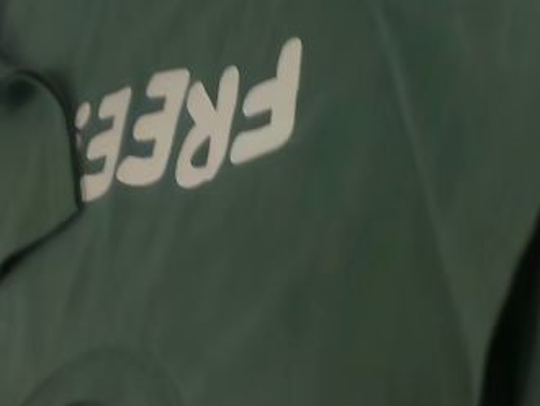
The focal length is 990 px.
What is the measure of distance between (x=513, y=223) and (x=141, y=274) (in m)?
0.19

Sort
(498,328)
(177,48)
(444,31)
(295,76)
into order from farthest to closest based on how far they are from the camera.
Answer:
(177,48)
(295,76)
(444,31)
(498,328)

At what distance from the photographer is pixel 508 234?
26.6 cm

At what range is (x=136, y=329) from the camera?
0.40 m

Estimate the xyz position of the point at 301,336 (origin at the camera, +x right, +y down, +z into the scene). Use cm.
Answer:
(1.0, 4.3, 32.3)

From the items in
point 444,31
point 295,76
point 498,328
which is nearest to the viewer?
point 498,328

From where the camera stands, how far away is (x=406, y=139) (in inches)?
12.29

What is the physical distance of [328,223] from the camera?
32.9 centimetres

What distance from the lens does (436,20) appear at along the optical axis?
0.32 meters

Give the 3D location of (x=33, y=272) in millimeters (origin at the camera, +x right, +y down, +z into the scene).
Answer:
(-114, 33, 483)

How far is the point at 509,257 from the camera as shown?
26.4 cm

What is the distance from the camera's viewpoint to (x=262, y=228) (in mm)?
356

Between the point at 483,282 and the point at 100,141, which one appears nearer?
the point at 483,282

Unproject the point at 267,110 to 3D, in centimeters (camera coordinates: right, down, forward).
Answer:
(-0.1, -3.5, 37.6)

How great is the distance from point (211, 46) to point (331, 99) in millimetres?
93

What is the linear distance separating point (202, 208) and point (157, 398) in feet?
0.24

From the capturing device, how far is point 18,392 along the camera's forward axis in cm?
45.7

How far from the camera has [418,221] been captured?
0.979 feet

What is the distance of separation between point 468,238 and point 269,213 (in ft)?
0.32

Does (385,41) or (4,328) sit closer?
(385,41)

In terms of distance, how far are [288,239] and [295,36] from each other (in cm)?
8.4

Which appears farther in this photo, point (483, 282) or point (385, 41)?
point (385, 41)

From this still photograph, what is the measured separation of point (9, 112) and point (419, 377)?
0.35m
